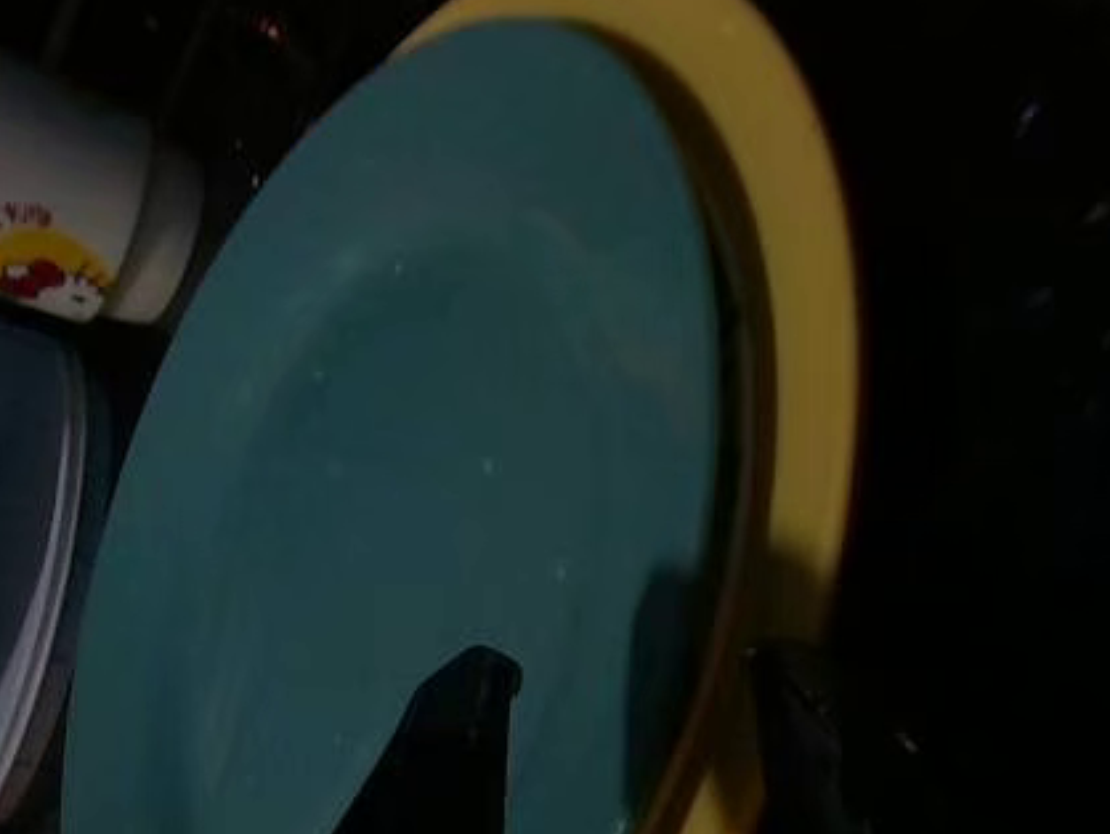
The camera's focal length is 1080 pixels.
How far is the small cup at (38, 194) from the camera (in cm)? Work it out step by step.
True span ~ 7.3 cm
Edge pixels: (7, 295), (70, 92)
Span in the image = sqrt((70 - 7)**2 + (295 - 92)**2) = 213 px
Distance from the camera = focal length * true span / span in the image = 1080 * 7.3 / 213 = 37.0 cm
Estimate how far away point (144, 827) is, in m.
0.240
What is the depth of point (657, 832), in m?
0.123
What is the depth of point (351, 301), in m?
0.235
